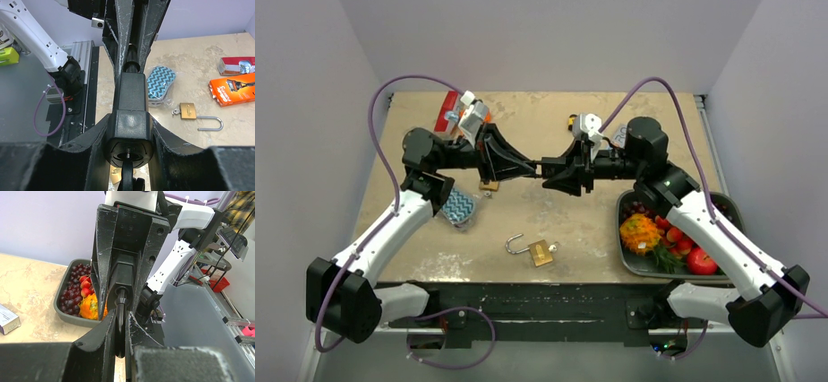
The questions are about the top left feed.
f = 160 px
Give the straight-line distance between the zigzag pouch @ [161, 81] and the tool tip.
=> 39.2 cm
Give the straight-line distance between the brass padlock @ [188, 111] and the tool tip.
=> 39.9 cm
